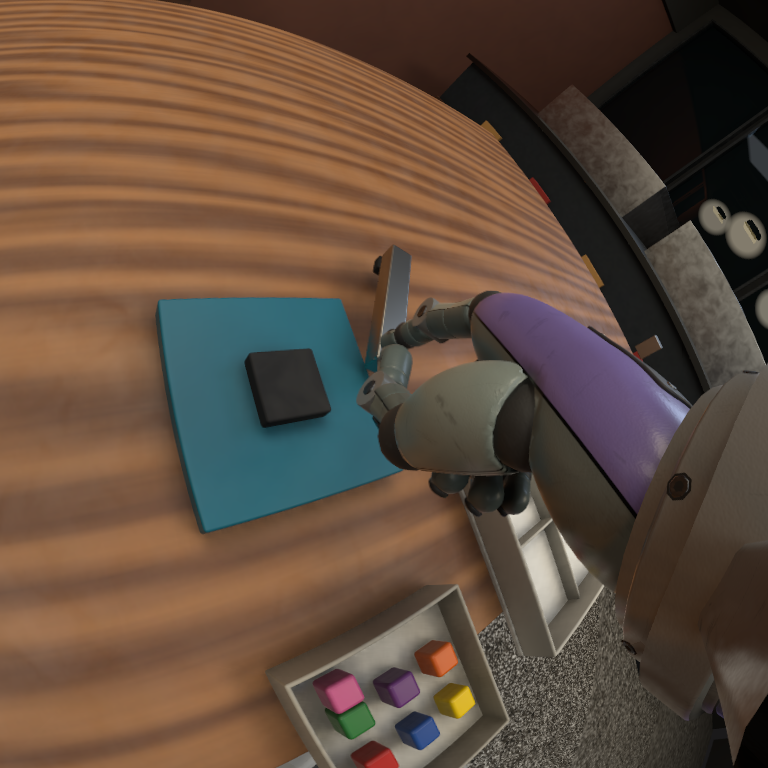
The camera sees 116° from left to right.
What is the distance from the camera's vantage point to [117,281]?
8.00 inches

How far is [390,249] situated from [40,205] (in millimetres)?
298

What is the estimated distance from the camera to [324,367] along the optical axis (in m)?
0.254

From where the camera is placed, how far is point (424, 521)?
0.271 metres

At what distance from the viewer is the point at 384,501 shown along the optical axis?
0.258m

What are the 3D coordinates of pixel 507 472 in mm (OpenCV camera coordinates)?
(30, 22, 88)

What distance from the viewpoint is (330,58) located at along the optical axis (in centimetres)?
61.9

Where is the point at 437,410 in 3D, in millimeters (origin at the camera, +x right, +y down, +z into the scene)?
(13, 7, 93)

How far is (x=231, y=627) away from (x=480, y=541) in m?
0.203

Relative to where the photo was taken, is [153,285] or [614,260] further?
[614,260]

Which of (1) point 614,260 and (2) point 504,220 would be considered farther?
(1) point 614,260

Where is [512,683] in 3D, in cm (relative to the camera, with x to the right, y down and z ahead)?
(50.1, 116.8, 110.2)

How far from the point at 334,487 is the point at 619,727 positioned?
9.024 ft

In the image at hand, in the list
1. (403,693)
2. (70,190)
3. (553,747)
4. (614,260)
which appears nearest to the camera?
(403,693)

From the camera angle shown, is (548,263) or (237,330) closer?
(237,330)

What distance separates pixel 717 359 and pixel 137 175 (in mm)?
2402

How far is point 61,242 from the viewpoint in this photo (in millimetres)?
183

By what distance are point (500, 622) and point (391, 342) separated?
4.725ft

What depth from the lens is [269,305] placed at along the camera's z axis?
0.814 ft

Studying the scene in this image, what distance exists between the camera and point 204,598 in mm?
164

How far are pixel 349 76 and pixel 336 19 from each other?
2.685 metres

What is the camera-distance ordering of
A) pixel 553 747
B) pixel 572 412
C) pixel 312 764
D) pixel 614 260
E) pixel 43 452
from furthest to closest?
pixel 614 260
pixel 553 747
pixel 312 764
pixel 43 452
pixel 572 412

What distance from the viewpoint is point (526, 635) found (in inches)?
10.07
